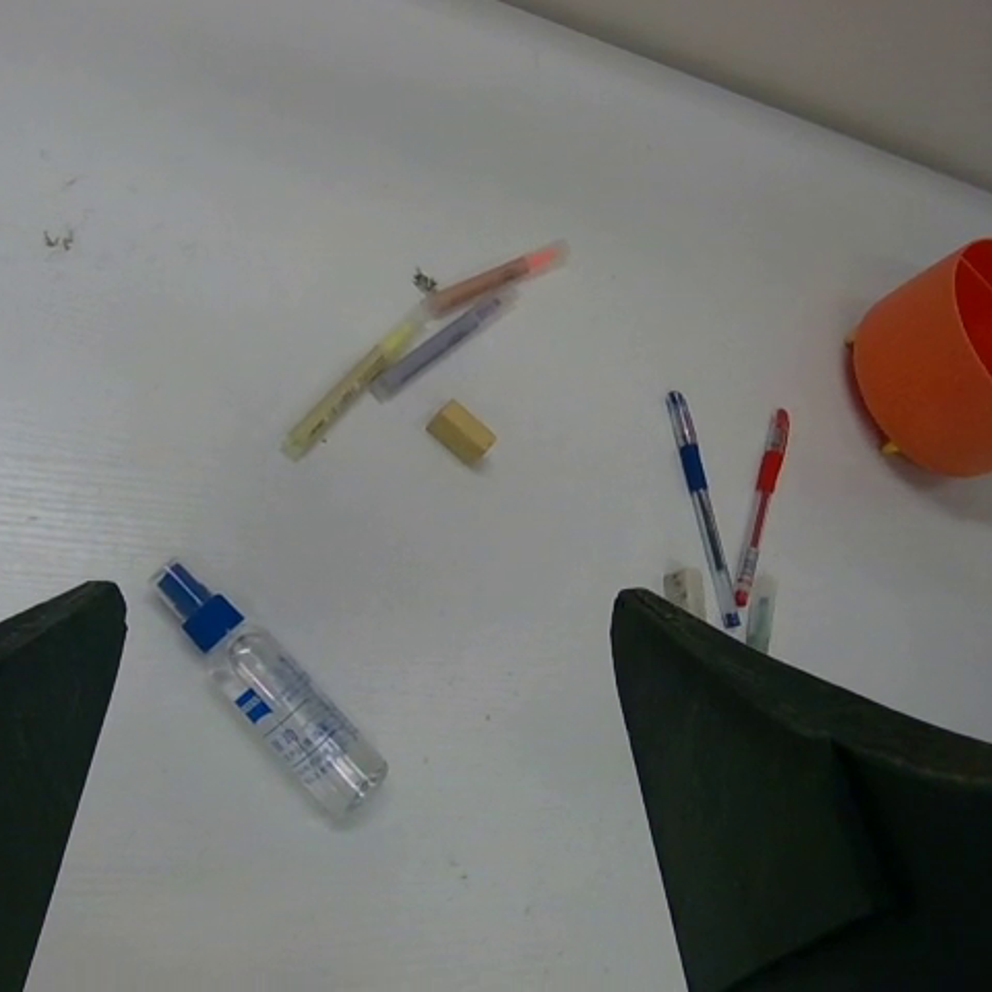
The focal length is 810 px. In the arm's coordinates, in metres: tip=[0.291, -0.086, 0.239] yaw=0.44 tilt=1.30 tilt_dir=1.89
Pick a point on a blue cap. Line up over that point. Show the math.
Blue cap: at (209, 618)
Where the gripper would land: (181, 734)
Error right in the picture ≈ 0.005 m
Error up in the picture ≈ 0.045 m
Picture right, in the arm's axes = (cos(yaw), sin(yaw)) = (cos(0.44), sin(0.44)) = (0.905, 0.426)
Picture up, in the arm's axes = (-sin(yaw), cos(yaw)) = (-0.426, 0.905)
Move = error right * picture right + error up * picture up = 0.005 * (0.905, 0.426) + 0.045 * (-0.426, 0.905) = (-0.015, 0.043) m
Target = tip + move = (0.291, -0.086) + (-0.015, 0.043) = (0.276, -0.043) m
Distance to move = sqrt((-0.015)^2 + 0.043^2) = 0.046 m
Lined up before the move (within 0.02 m)? 0.046 >= 0.02, so no
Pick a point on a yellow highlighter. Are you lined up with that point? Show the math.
Yellow highlighter: at (389, 350)
Where the gripper would land: (181, 734)
Error right in the picture ≈ 0.090 m
Error up in the picture ≈ 0.207 m
Picture right, in the arm's axes = (cos(yaw), sin(yaw)) = (cos(0.44), sin(0.44)) = (0.905, 0.426)
Picture up, in the arm's axes = (-sin(yaw), cos(yaw)) = (-0.426, 0.905)
Move = error right * picture right + error up * picture up = 0.090 * (0.905, 0.426) + 0.207 * (-0.426, 0.905) = (-0.007, 0.226) m
Target = tip + move = (0.291, -0.086) + (-0.007, 0.226) = (0.284, 0.140) m
Distance to move = sqrt((-0.007)^2 + 0.226^2) = 0.226 m
Lined up (within 0.02 m)? 0.226 >= 0.02, so no
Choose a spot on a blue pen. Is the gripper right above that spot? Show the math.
Blue pen: at (687, 445)
Where the gripper would land: (181, 734)
Error right in the picture ≈ 0.284 m
Error up in the picture ≈ 0.183 m
Picture right, in the arm's axes = (cos(yaw), sin(yaw)) = (cos(0.44), sin(0.44)) = (0.905, 0.426)
Picture up, in the arm's axes = (-sin(yaw), cos(yaw)) = (-0.426, 0.905)
Move = error right * picture right + error up * picture up = 0.284 * (0.905, 0.426) + 0.183 * (-0.426, 0.905) = (0.179, 0.287) m
Target = tip + move = (0.291, -0.086) + (0.179, 0.287) = (0.470, 0.201) m
Distance to move = sqrt(0.179^2 + 0.287^2) = 0.338 m
Lined up (within 0.02 m)? 0.338 >= 0.02, so no
